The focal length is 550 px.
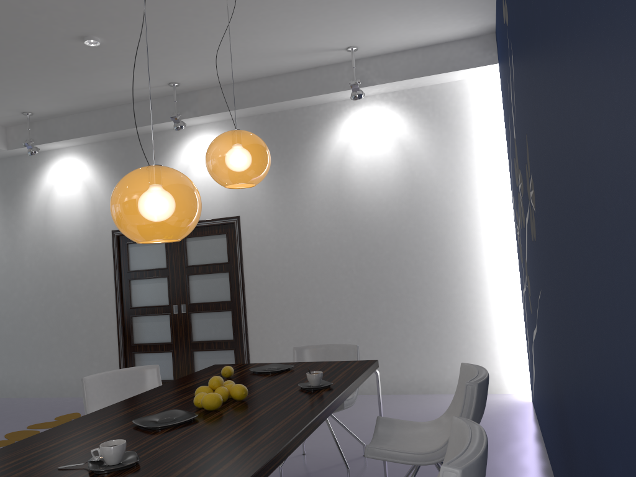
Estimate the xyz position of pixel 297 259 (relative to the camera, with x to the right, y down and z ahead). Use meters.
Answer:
(-0.23, 0.24, 6.15)

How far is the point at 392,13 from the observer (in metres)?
4.71

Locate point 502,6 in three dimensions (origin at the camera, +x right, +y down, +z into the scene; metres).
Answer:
(1.30, -1.64, 3.88)

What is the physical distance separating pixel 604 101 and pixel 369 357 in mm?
5007

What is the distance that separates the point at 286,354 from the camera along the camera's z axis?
6152 mm

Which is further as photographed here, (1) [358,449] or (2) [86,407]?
(1) [358,449]

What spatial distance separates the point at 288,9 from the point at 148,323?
161 inches

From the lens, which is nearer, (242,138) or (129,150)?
(242,138)

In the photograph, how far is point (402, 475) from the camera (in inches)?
140

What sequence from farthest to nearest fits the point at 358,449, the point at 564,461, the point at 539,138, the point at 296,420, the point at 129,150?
the point at 129,150, the point at 358,449, the point at 564,461, the point at 539,138, the point at 296,420

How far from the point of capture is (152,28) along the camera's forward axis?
183 inches

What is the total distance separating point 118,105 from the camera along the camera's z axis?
654 cm

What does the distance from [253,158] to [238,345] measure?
387 centimetres

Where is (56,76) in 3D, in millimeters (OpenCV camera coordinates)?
(-2624, -1622, 5521)

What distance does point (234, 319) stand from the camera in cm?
638

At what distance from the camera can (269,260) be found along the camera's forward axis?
6.24 m

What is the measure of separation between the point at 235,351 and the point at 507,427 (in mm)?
3167

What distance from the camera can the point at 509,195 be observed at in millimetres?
5501

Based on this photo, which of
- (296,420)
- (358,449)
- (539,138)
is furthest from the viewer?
(358,449)

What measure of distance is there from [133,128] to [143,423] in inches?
195

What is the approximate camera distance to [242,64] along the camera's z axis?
5580 millimetres

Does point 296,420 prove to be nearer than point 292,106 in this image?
Yes

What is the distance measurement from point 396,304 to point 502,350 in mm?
1137
